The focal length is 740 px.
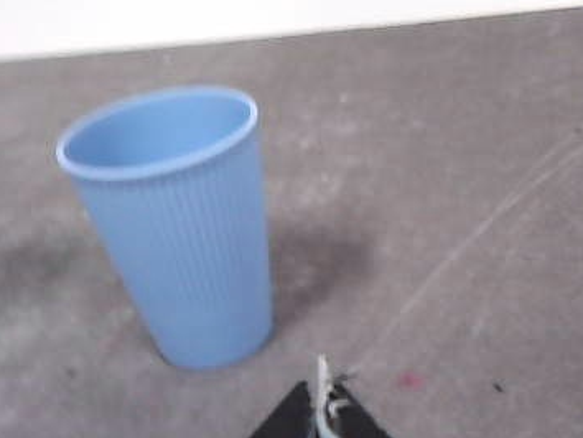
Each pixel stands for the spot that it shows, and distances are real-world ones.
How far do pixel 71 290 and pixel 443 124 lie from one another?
272 millimetres

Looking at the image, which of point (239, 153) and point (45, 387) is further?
point (45, 387)

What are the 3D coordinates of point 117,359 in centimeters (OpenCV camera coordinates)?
(-8.2, 6.7, 35.2)

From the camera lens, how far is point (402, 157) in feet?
1.59

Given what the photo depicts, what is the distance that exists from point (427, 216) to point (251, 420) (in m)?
0.17

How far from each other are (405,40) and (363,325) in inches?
16.14

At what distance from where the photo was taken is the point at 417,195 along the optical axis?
439 millimetres

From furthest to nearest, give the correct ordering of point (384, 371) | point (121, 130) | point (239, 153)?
point (121, 130), point (384, 371), point (239, 153)

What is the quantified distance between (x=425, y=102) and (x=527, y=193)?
0.518 ft

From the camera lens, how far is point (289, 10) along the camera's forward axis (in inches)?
29.38

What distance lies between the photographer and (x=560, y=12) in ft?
2.23

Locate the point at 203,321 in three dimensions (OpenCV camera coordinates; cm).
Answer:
(-3.8, 4.4, 31.9)

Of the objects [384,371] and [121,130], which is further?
[121,130]

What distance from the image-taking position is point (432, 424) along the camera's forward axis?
0.926ft

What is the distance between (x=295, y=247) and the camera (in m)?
0.41

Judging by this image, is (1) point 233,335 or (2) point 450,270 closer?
(1) point 233,335

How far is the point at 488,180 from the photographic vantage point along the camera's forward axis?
0.44m

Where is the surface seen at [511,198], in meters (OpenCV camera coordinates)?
(0.124, -0.012, 0.416)

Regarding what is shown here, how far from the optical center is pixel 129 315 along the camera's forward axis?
382 millimetres

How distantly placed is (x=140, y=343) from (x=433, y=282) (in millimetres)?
146

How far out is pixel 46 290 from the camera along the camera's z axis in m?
0.42

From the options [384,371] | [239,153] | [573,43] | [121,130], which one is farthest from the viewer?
[573,43]

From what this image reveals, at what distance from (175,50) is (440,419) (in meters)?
0.57
